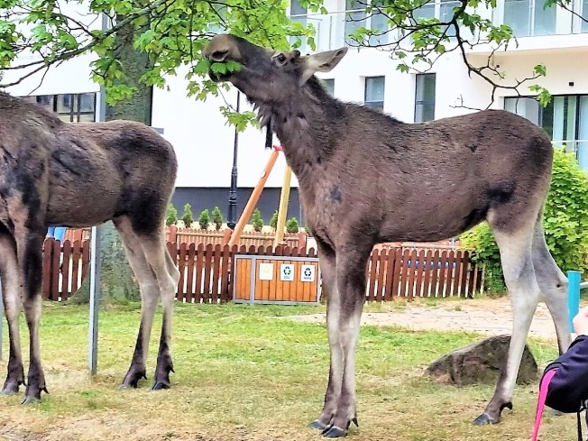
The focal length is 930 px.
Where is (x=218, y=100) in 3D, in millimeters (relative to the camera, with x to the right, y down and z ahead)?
(-2744, -4371, 34001)

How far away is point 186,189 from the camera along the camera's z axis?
1430 inches

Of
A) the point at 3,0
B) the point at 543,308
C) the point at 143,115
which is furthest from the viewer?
the point at 543,308

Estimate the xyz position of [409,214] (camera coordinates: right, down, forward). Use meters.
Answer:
(0.84, -0.05, 6.80)

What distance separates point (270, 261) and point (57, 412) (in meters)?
10.3

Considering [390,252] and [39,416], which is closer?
[39,416]

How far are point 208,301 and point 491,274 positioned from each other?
21.7 ft

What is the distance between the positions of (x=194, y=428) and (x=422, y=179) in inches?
96.2

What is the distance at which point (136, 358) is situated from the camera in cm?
839

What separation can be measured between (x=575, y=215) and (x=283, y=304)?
6.29 metres

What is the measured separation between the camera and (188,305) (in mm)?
16661

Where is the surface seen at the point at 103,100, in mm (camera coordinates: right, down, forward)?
(-1941, -1220, 9495)

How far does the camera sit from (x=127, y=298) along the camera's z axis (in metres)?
15.3

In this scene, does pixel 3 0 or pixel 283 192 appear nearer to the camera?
pixel 3 0

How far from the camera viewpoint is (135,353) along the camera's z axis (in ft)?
27.6

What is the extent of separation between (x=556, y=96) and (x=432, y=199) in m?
24.1

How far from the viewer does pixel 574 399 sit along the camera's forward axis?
10.9 feet

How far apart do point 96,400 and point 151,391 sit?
612 millimetres

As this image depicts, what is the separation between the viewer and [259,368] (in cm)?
950

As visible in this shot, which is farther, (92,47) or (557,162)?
(557,162)

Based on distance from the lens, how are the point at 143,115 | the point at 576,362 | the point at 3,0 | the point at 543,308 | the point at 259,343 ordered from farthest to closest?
the point at 543,308 → the point at 143,115 → the point at 259,343 → the point at 3,0 → the point at 576,362

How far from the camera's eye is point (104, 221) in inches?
334

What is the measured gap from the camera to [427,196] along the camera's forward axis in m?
6.81
